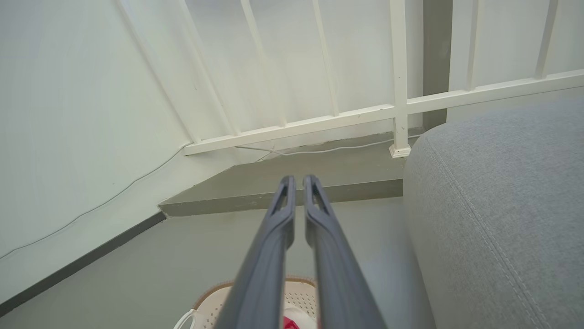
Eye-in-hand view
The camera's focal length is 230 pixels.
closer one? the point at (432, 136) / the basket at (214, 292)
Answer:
the point at (432, 136)
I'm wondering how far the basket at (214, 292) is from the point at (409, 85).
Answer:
around 0.966 metres
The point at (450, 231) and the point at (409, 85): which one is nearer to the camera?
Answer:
the point at (450, 231)
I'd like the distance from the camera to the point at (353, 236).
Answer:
around 0.638 metres
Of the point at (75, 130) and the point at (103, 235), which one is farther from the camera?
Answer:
the point at (103, 235)
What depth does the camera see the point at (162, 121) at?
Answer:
around 0.864 metres
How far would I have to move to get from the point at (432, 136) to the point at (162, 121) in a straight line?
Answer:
around 0.901 metres
